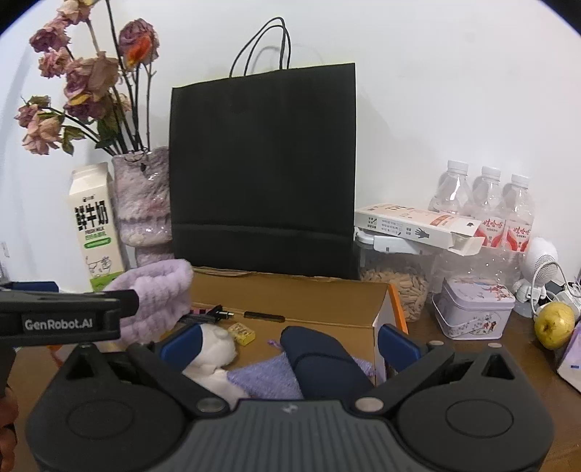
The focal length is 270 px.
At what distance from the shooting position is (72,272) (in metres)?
0.640

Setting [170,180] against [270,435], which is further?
[170,180]

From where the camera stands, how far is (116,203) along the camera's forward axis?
0.354 metres

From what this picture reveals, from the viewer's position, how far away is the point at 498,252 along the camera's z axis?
0.325 metres

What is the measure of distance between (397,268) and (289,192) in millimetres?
164

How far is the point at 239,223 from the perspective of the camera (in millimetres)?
336

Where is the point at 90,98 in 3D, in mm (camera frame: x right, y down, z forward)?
(-253, -207, 221)

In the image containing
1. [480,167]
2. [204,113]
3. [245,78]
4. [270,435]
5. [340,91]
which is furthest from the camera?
[480,167]

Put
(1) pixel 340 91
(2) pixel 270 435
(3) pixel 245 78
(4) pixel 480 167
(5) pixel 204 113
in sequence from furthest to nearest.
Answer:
(4) pixel 480 167
(5) pixel 204 113
(3) pixel 245 78
(1) pixel 340 91
(2) pixel 270 435

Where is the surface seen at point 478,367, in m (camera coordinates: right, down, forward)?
(0.057, 0.032, 0.063)

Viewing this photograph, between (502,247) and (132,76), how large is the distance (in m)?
0.566

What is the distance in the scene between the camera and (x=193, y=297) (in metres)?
0.383

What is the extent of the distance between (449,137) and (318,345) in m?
0.353

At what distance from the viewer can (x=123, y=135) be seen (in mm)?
321

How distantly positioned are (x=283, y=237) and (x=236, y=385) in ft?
0.619

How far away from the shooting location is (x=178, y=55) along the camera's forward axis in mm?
351

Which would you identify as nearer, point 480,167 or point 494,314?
point 494,314

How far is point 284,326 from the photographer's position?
349 millimetres

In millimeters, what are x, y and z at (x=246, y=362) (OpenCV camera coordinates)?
(-51, 114, 289)

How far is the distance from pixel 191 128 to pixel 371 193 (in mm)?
276

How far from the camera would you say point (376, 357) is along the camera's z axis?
0.284 metres

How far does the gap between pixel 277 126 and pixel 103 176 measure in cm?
29.1

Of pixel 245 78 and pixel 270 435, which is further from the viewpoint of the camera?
pixel 245 78
